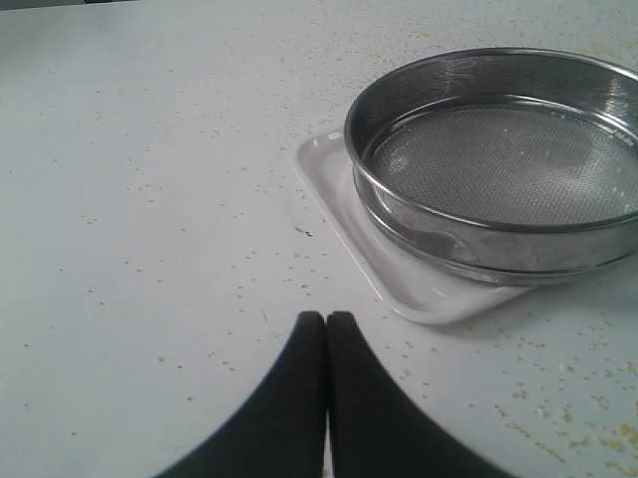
Work out how far left or right the shallow white tray at (399, 282) is from the claw. In millimetres, please.
47 right
Please tell me the depth of the shallow white tray at (399, 282) as seen from the camera. In millimetres, please. Digits only.
291
